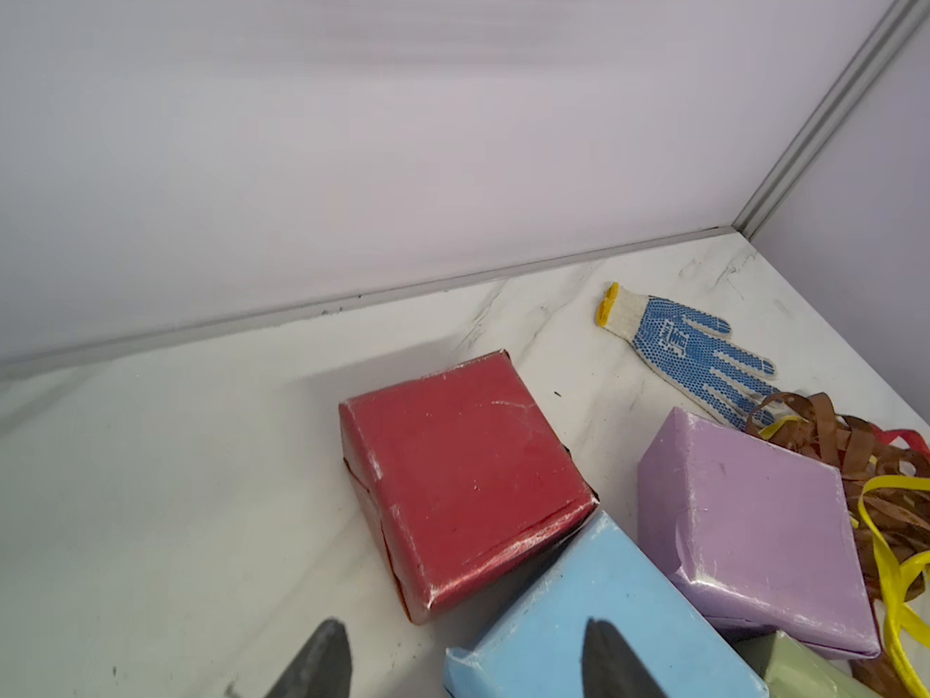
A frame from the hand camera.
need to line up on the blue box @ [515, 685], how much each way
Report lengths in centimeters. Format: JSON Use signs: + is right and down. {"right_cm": 2.1, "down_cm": 15.7}
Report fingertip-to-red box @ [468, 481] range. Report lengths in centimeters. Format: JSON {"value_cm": 21.3}
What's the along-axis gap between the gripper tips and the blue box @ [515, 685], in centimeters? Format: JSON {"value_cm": 9.1}
